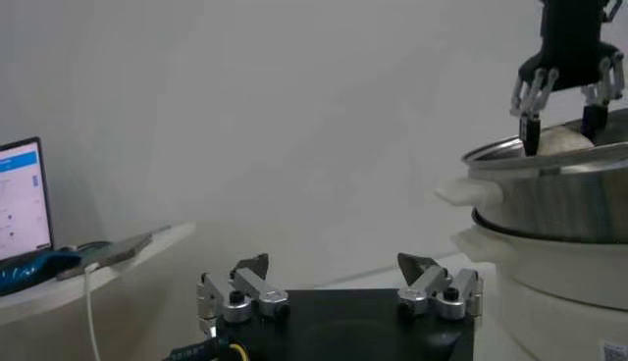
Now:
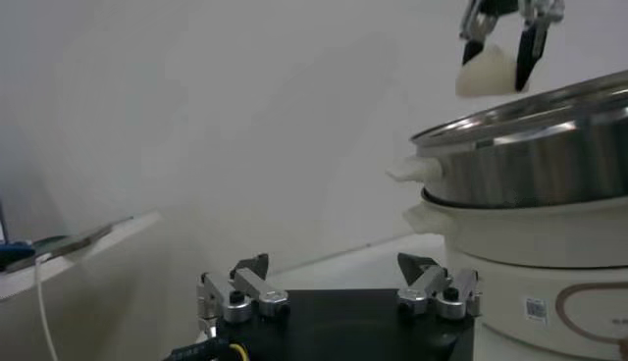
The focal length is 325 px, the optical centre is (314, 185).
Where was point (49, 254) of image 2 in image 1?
[97, 264]
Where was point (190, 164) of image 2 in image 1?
[227, 176]
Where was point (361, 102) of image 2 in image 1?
[401, 118]
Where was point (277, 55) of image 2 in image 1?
[316, 70]
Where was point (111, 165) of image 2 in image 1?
[151, 174]
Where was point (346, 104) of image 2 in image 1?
[385, 120]
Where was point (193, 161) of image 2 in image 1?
[230, 173]
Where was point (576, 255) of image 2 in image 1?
out of view
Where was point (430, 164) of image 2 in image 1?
[489, 188]
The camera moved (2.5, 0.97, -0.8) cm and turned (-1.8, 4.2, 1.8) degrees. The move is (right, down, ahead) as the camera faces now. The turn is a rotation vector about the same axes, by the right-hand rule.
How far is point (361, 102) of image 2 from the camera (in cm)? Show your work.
Match in image 1: (401, 118)
Lens distortion: small
With the camera's turn undone = (401, 118) rotated by (1.8, -4.2, -1.8) degrees = (374, 106)
Shift in x = 374 - 361 = 13 px
Pixels from centre = 374 - 314 = 60 px
Depth = (focal length · move right - pixels from centre · move ahead) / shift = (325 · 2.5 - 60 · (-0.8)) / 13 = (812.5 - (-48)) / 13 = 860.5 / 13 = 66.2 cm
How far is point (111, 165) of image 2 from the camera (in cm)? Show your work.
Match in image 1: (151, 174)
Lens distortion: small
With the camera's turn undone = (151, 174) rotated by (1.8, -4.2, -1.8) degrees = (119, 169)
Shift in x = 119 - 111 = 8 px, too small to triangulate
Estimated depth ≈ 70.7 cm
